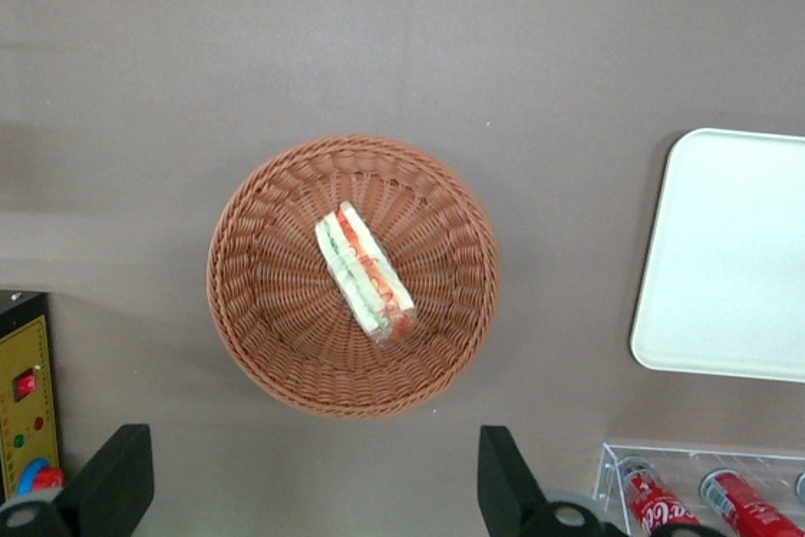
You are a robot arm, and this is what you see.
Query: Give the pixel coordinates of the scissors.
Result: The camera can't see the scissors from here.
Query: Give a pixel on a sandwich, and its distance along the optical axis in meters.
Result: column 363, row 274, 0.504 m
